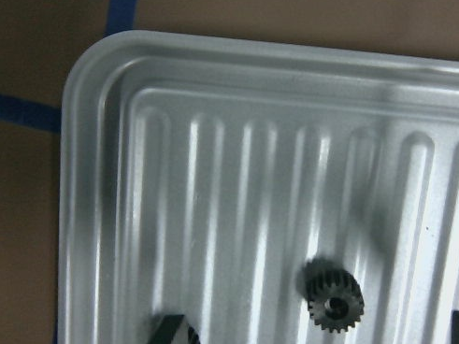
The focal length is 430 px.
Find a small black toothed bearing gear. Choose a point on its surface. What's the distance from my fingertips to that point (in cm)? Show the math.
Where the fingertips would meet: pixel (316, 324), depth ≈ 16.0 cm
Small black toothed bearing gear: pixel (335, 299), depth ≈ 17.0 cm
Ahead = object depth - fingertip depth = 17.0 - 16.0 = 1.0 cm
Right of the fingertips ≈ 0.8 cm
Down from the fingertips ≈ -0.6 cm
Total distance = √(ahead² + right² + down²) = √(1.0² + 0.8² + (-0.6)²) = 1.4 cm
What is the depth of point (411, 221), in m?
0.173
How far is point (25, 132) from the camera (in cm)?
17.0
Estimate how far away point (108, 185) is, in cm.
17.1
